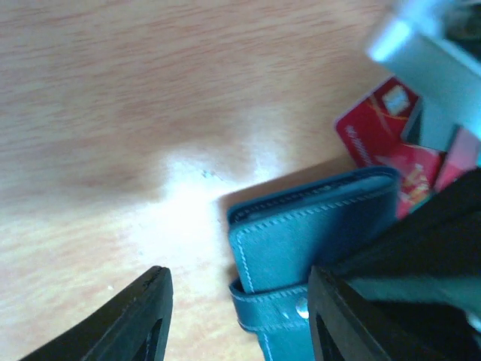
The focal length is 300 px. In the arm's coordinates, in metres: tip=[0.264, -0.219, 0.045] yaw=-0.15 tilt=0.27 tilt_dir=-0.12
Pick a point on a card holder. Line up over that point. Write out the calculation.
Card holder: at (301, 233)
Going straight down, the gripper lands at: (219, 226)
Gap right in the image ≈ 0.033 m
Gap up in the image ≈ -0.001 m
Image right, in the arm's axes = (cos(yaw), sin(yaw)) = (cos(-0.15), sin(-0.15)) = (0.989, -0.149)
Image up, in the arm's axes = (-sin(yaw), cos(yaw)) = (0.149, 0.989)
Move = gap right · image right + gap up · image up = 0.033 · (0.989, -0.149) + (-0.001) · (0.149, 0.989) = (0.032, -0.006) m
Target = tip + move = (0.264, -0.219) + (0.032, -0.006) = (0.296, -0.225) m
Length of the move = √(0.032² + (-0.006)²) = 0.033 m
Lined up before moving (within 0.02 m)? 0.033 ≥ 0.02, so no
